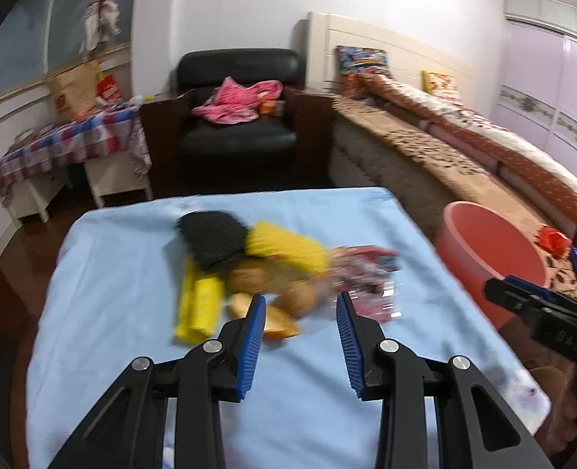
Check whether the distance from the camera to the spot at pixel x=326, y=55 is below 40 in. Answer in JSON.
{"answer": false}
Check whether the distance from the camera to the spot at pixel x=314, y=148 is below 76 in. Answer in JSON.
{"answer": true}
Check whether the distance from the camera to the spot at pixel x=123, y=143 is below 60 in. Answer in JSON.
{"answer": true}
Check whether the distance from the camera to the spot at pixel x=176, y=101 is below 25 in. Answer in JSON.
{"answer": false}
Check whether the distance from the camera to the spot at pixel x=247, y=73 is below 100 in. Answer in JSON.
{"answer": true}
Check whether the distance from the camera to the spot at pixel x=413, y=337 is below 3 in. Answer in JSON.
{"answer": false}
